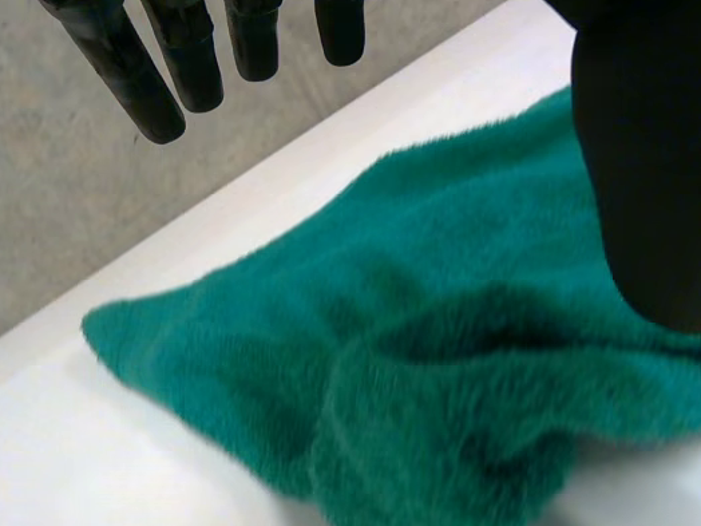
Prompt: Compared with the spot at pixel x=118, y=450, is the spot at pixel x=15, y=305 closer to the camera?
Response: No

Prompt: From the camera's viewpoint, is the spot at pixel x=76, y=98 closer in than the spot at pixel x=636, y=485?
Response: No

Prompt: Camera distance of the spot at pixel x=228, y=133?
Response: Approximately 598 mm

